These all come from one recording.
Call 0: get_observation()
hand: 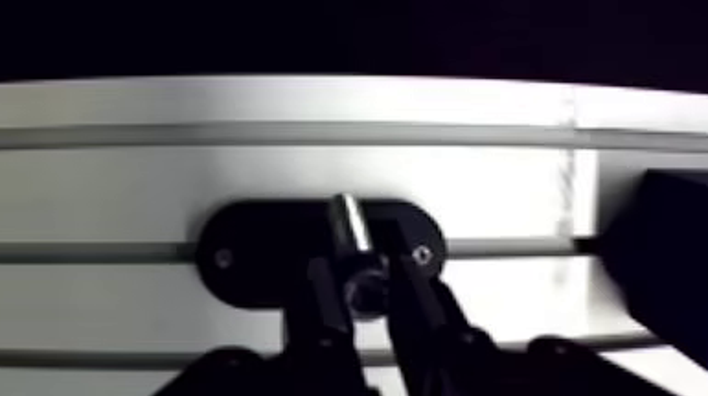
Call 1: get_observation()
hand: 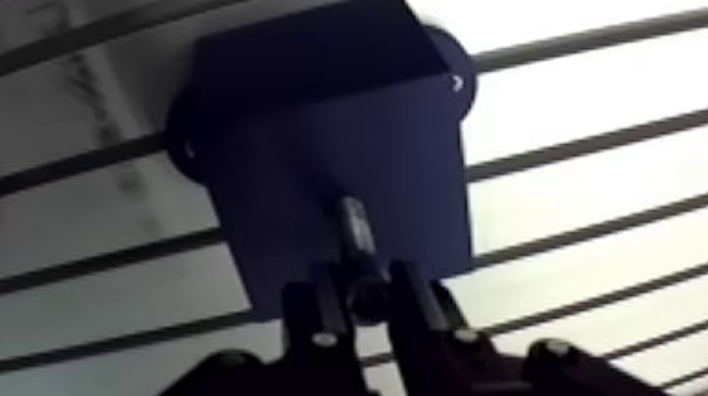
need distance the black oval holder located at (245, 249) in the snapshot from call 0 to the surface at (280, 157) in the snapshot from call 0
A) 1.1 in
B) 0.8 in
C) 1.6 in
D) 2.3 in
C
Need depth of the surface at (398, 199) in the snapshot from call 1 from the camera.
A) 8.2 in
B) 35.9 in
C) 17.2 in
A
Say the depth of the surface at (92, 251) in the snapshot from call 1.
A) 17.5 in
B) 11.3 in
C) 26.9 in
B
